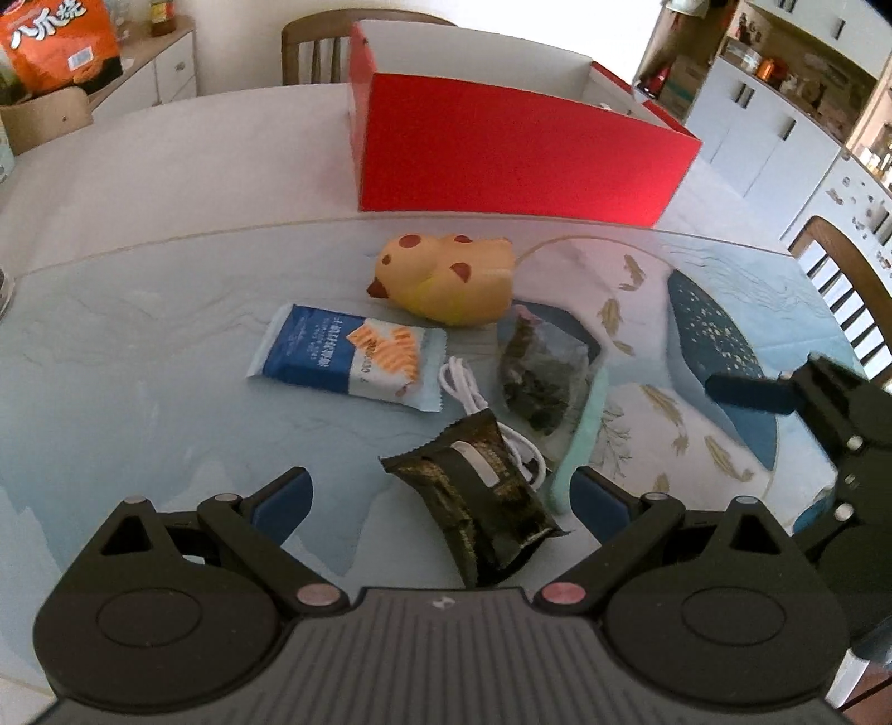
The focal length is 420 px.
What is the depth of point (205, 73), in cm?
75.6
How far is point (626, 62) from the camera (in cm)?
95.8
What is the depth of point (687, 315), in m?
0.29
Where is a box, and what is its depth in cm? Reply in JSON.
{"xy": [463, 119], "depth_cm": 23.0}
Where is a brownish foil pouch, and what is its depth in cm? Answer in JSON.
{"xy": [494, 522], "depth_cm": 15.2}
